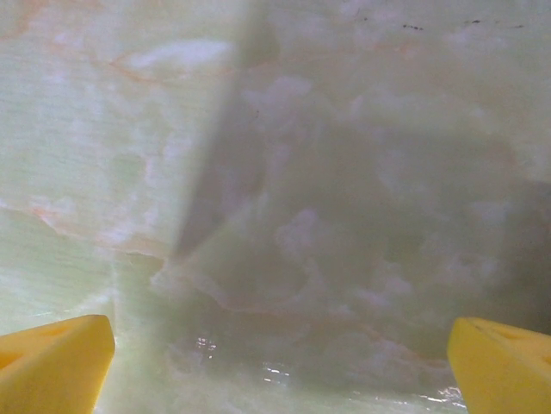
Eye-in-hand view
### From the camera, how far is pixel (430, 229)?
(A) 0.097 meters (B) 0.194 meters
A

### What's the 3D distance pixel (220, 389) to pixel (353, 364)?
(A) 0.064 meters (B) 0.099 meters (C) 0.152 meters (D) 0.041 meters
D

### Judge whether pixel (381, 348) lies more than 0.06 meters away from the camera.
(A) Yes (B) No
A

### How far is pixel (108, 126) from where the picture was taken?
(A) 0.101 meters (B) 0.070 meters (C) 0.146 meters
A

### Estimate depth: pixel (252, 394).
(A) 0.047 meters (B) 0.103 meters
B

